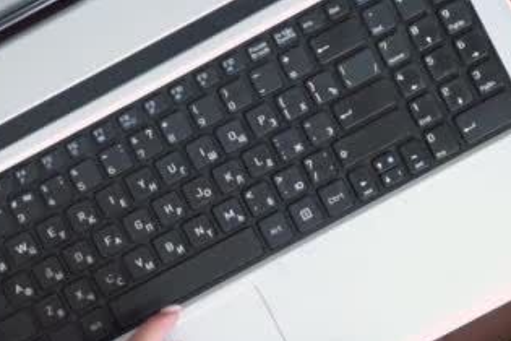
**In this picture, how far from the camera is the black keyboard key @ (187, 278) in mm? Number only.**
858

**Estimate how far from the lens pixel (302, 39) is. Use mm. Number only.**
862

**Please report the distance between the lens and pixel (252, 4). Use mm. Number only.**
862

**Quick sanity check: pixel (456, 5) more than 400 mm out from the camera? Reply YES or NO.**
YES

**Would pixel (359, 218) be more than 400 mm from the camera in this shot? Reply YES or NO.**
YES

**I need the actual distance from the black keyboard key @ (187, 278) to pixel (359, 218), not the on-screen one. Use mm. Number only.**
106

